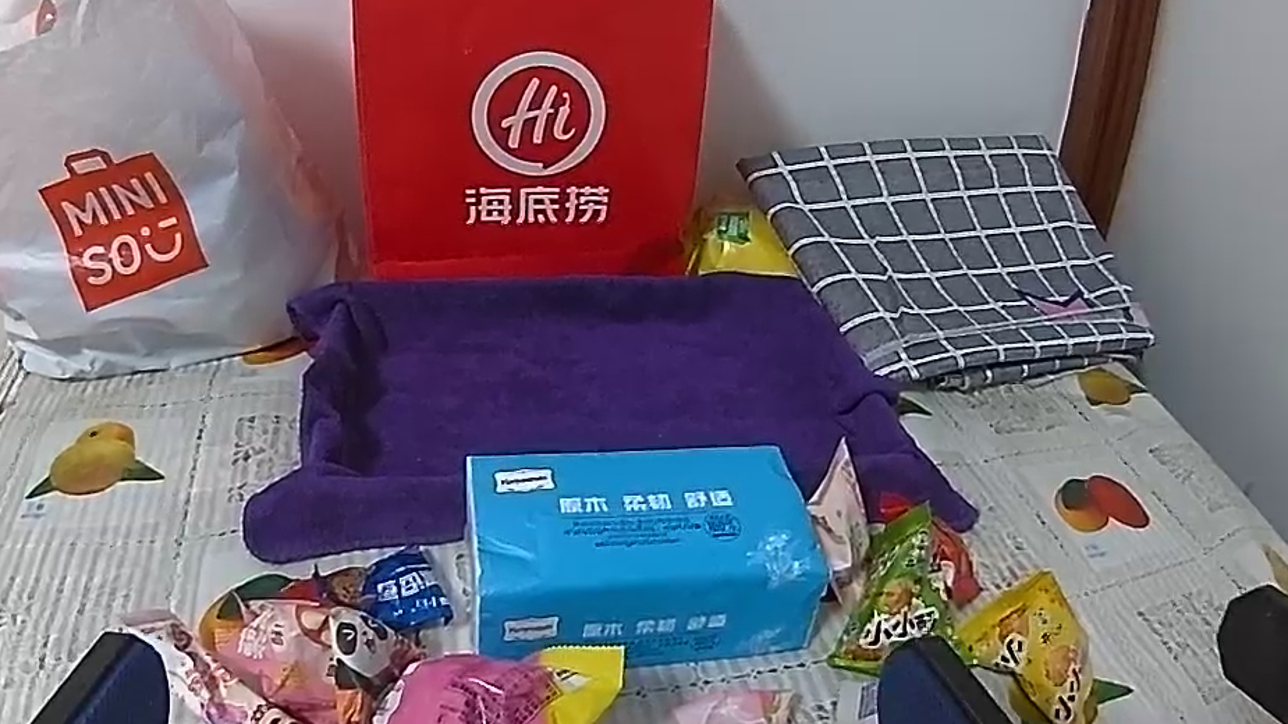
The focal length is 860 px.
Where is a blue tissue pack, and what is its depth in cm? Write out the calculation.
Pixel: (659, 552)
Opposite edges: (472, 563), (820, 552)
Size in the image = sqrt((820 - 472)**2 + (563 - 552)**2) = 348 px
True size ~ 15.1 cm
Distance from the camera = focal length * true size / size in the image = 860 * 15.1 / 348 = 37.3 cm
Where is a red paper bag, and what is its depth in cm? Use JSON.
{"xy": [527, 61], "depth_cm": 49.8}
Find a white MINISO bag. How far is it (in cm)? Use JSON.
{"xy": [102, 144], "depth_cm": 44.0}
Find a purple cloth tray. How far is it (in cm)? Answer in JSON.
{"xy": [426, 376], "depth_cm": 54.6}
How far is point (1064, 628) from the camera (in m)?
0.33
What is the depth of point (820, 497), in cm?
38.9
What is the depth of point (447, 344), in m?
0.57
